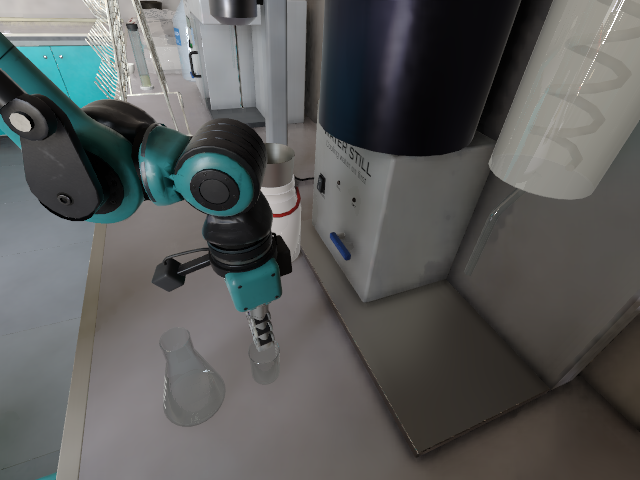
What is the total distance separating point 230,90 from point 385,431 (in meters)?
1.29

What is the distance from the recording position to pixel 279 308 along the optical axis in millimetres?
616

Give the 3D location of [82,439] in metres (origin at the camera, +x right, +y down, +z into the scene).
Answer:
(-0.303, 0.255, 0.433)

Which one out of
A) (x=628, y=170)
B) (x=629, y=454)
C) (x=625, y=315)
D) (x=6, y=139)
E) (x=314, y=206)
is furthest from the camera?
(x=6, y=139)

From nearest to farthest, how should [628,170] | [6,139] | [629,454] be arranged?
[628,170]
[629,454]
[6,139]

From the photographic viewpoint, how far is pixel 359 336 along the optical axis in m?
0.56

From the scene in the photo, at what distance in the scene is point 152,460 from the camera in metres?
0.42

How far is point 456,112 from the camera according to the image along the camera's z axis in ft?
1.37

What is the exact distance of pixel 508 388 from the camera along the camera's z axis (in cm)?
50.4

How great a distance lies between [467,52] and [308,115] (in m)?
1.09

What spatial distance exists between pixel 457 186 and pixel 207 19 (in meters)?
0.95

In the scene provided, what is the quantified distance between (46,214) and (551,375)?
2.72 metres

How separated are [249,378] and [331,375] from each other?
0.12m

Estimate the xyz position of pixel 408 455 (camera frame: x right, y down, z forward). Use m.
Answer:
(0.115, 0.279, 0.440)

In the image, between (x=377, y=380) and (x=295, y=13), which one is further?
(x=295, y=13)

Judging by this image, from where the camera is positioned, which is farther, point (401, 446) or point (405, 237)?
point (405, 237)

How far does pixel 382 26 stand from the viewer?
36.6 centimetres

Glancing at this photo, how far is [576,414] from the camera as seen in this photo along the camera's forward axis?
0.49 meters

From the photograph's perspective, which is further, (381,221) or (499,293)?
(499,293)

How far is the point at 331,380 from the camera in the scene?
1.686 feet

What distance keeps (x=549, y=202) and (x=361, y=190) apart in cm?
25.5

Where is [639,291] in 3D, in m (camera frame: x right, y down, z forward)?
(0.356, 0.057, 0.379)

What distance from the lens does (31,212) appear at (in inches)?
86.26
